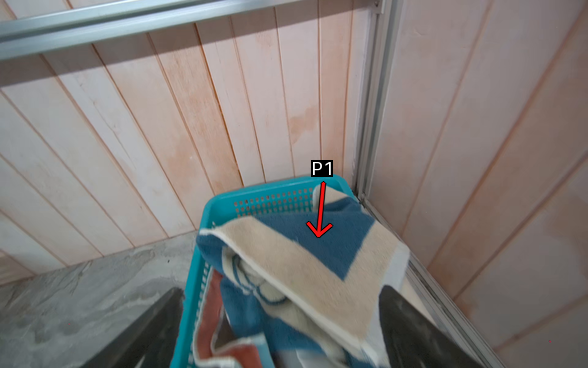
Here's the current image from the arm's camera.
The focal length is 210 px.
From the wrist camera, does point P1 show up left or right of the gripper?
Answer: Pretty sure it's right.
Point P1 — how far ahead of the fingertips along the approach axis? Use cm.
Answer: 14.4 cm or so.
